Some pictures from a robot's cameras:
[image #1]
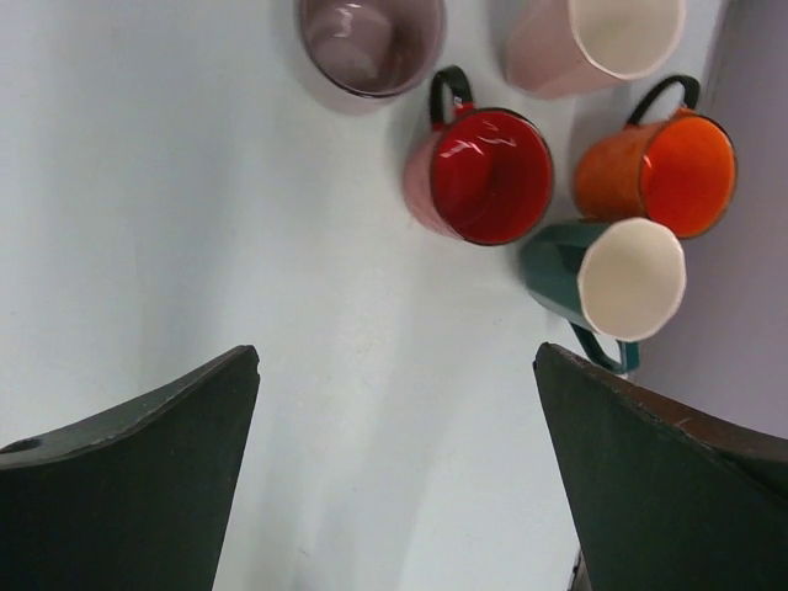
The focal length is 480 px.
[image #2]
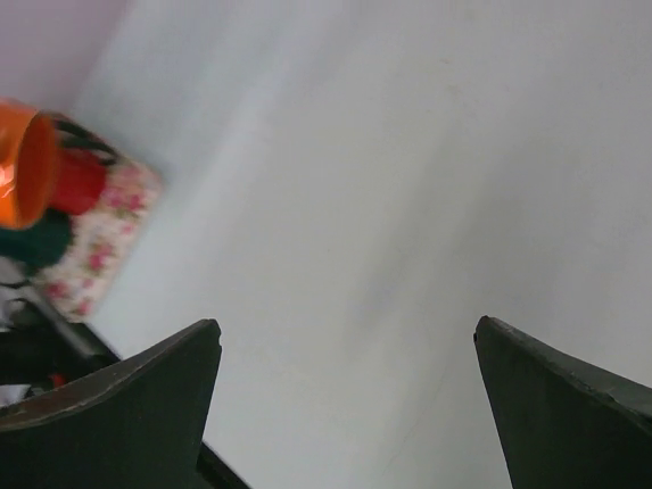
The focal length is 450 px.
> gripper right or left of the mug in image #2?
Right.
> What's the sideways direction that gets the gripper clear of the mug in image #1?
Left.
